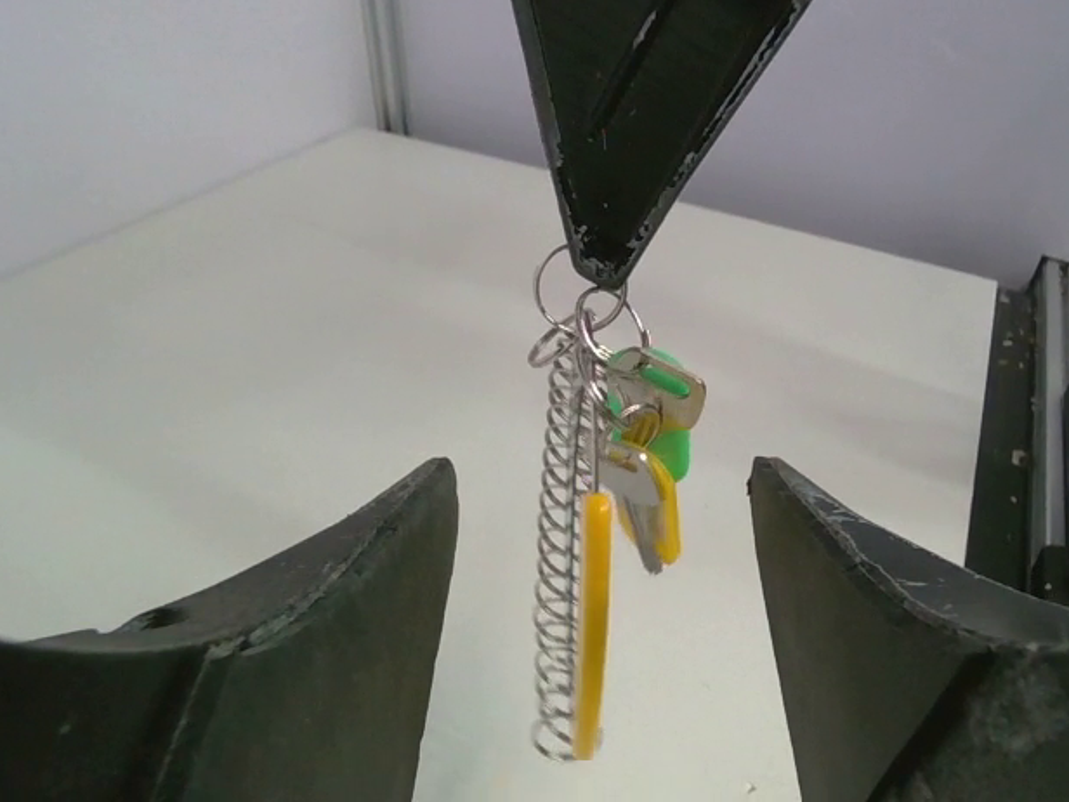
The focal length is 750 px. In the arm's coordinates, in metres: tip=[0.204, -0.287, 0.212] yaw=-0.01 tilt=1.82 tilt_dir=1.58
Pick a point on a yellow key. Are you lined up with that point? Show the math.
Yellow key: pixel (662, 499)
Spot straight below the gripper: (599, 536)
Offset right in the picture: about 0.015 m
Offset up in the picture: about 0.013 m
Picture right, in the arm's axes = (cos(yaw), sin(yaw)) = (cos(-0.01), sin(-0.01)) = (1.000, -0.010)
Picture up, in the arm's axes = (-sin(yaw), cos(yaw)) = (0.010, 1.000)
Move = offset right * picture right + offset up * picture up = 0.015 * (1.000, -0.010) + 0.013 * (0.010, 1.000) = (0.015, 0.013) m
Target = tip + move = (0.204, -0.287) + (0.015, 0.013) = (0.219, -0.274) m
Length of the move = sqrt(0.015^2 + 0.013^2) = 0.01985 m
Lined up (within 0.02 m)? 0.01985 < 0.02, so yes
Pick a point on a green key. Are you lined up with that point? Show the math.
Green key: pixel (674, 453)
Spot straight below the gripper: (599, 536)
Offset right in the picture: about 0.017 m
Offset up in the picture: about 0.022 m
Picture right, in the arm's axes = (cos(yaw), sin(yaw)) = (cos(-0.01), sin(-0.01)) = (1.000, -0.010)
Picture up, in the arm's axes = (-sin(yaw), cos(yaw)) = (0.010, 1.000)
Move = offset right * picture right + offset up * picture up = 0.017 * (1.000, -0.010) + 0.022 * (0.010, 1.000) = (0.017, 0.022) m
Target = tip + move = (0.204, -0.287) + (0.017, 0.022) = (0.221, -0.265) m
Length of the move = sqrt(0.017^2 + 0.022^2) = 0.028 m
Lined up (within 0.02 m)? 0.028 >= 0.02, so no
